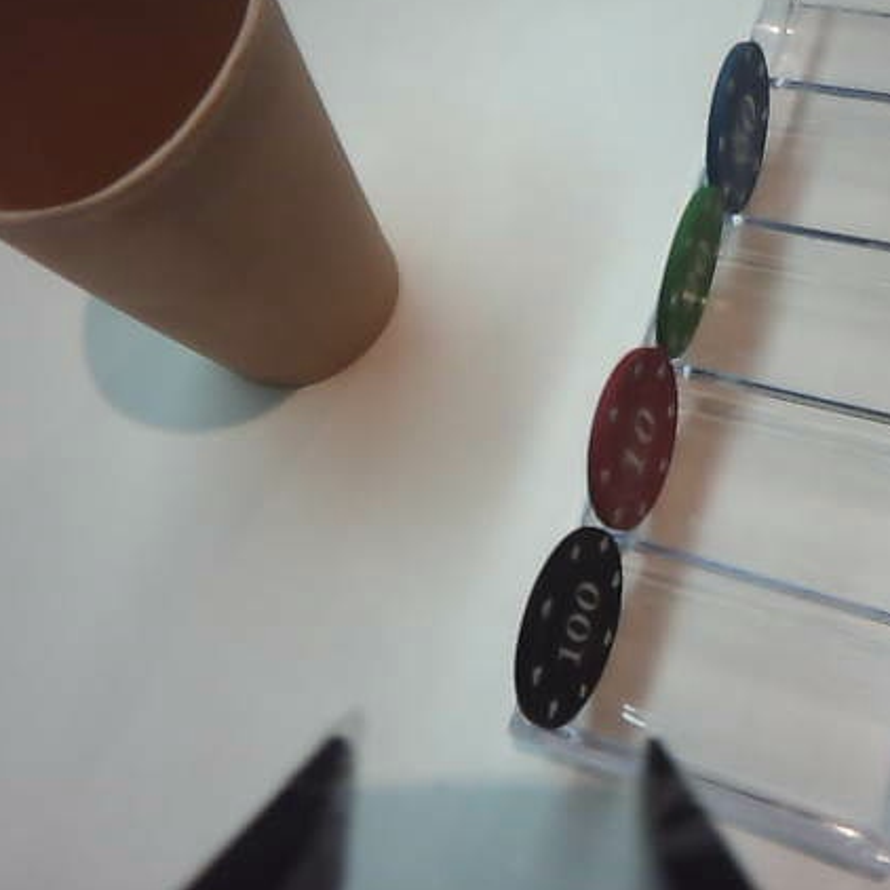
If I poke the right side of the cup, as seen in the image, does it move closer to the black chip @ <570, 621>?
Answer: no
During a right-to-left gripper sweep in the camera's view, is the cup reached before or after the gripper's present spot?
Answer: after
